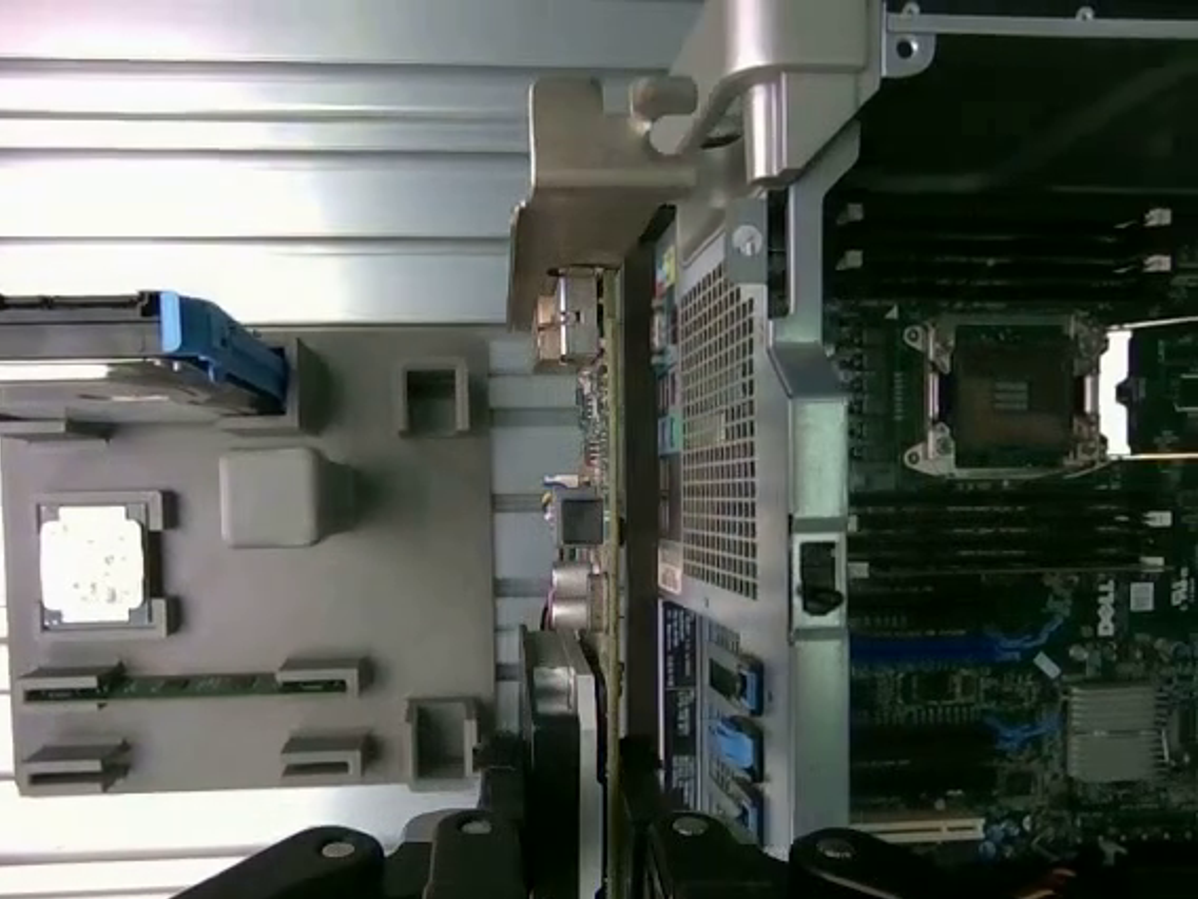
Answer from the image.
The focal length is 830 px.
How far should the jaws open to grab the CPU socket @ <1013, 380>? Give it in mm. 81 mm
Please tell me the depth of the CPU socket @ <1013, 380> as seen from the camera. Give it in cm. 38.0 cm
